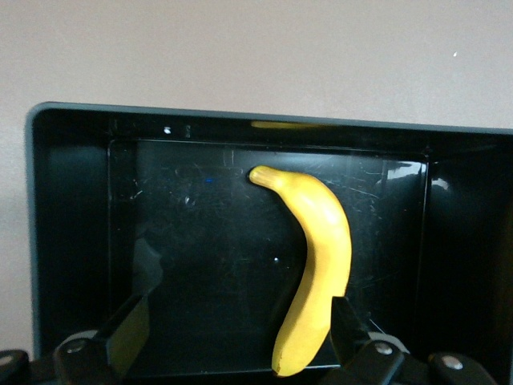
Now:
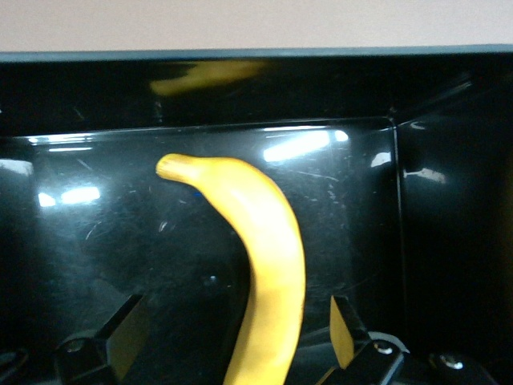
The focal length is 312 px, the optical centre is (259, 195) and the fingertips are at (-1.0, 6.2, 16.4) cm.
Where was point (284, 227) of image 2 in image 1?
[340, 231]
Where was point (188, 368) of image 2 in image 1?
[250, 323]
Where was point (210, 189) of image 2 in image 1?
[289, 196]
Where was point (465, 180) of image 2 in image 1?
[481, 202]
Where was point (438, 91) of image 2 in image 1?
[469, 146]
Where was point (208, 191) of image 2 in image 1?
[288, 197]
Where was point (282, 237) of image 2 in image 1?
[339, 237]
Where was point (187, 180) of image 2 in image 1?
[273, 187]
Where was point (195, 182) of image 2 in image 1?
[278, 189]
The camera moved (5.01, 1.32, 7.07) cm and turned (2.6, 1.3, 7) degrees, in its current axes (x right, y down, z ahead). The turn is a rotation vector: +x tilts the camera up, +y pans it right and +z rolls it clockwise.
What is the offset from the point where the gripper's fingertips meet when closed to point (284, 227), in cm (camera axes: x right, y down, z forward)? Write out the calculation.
Match in image 1: (340, 231)
Lens distortion: small
Corrected for the turn = (340, 231) rotated by (-2.6, -1.3, -7) degrees = (338, 235)
Disparity in x = 338 - 284 = 54 px
Pixels from centre = 338 - 259 = 79 px
Depth = (focal length * move right - pixels from centre * move ahead) / disparity = (312 * 5.01 - 79 * 7.07) / 54 = (1563.12 - 558.53) / 54 = 1004.59 / 54 = 18.6 cm
Right of the camera = (x - centre x) * depth / focal length = (284 - 259) * 18.6 / 312 = 1.5 cm
Down from the camera = (y - centre y) * depth / focal length = (227 - 195) * 18.6 / 312 = 1.9 cm
Offset = (right, down, depth) - fingertips = (1.5, 1.9, 18.6) - (-1.0, 6.2, 16.4) = (2.5, -4.3, 2.2) cm
Would closing now pinch that exact spot? no
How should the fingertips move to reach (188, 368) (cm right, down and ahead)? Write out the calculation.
Match in image 1: (250, 323)
Lens distortion: small
Corrected for the turn = (250, 323) rotated by (-2.6, -1.3, -7) degrees = (260, 340)
Disparity in x = 260 - 188 = 72 px
Pixels from centre = 260 - 259 = 1 px
Depth = (focal length * move right - pixels from centre * move ahead) / disparity = (312 * 5.01 - 1 * 7.07) / 72 = (1563.12 - 7.07) / 72 = 1556.05 / 72 = 21.6 cm
Right of the camera = (x - centre x) * depth / focal length = (188 - 259) * 21.6 / 312 = -4.9 cm
Down from the camera = (y - centre y) * depth / focal length = (368 - 195) * 21.6 / 312 = 12.0 cm
Offset = (right, down, depth) - fingertips = (-4.9, 12.0, 21.6) - (-1.0, 6.2, 16.4) = (-3.9, 5.8, 5.2) cm
Would closing now pinch that exact spot? no
